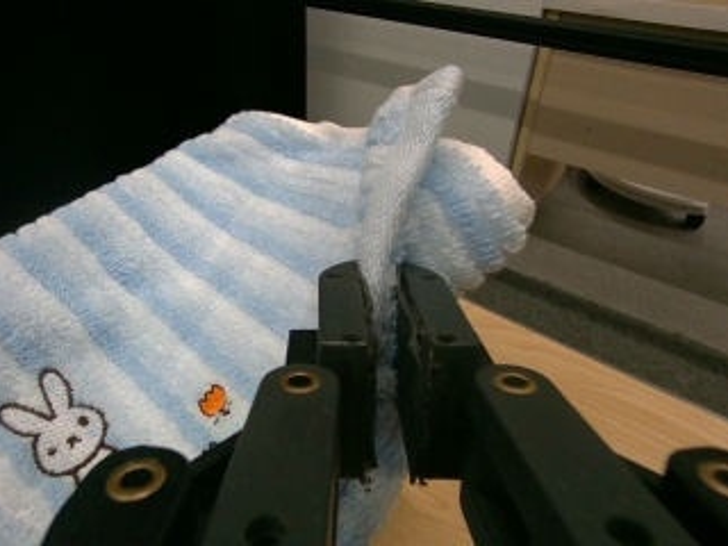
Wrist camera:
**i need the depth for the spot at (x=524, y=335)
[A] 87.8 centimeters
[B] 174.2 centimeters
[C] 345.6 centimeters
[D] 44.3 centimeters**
[D] 44.3 centimeters

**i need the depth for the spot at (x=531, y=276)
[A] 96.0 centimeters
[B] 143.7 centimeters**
[B] 143.7 centimeters

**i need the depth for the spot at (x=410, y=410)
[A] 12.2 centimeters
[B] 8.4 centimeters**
[B] 8.4 centimeters

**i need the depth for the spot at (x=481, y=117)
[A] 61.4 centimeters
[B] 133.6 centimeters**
[B] 133.6 centimeters

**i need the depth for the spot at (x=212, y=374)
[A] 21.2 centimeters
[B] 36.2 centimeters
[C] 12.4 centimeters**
[C] 12.4 centimeters

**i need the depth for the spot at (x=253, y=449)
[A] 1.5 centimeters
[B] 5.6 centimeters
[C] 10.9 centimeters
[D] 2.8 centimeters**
[B] 5.6 centimeters

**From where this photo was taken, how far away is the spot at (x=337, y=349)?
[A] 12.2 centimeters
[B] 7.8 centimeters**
[B] 7.8 centimeters

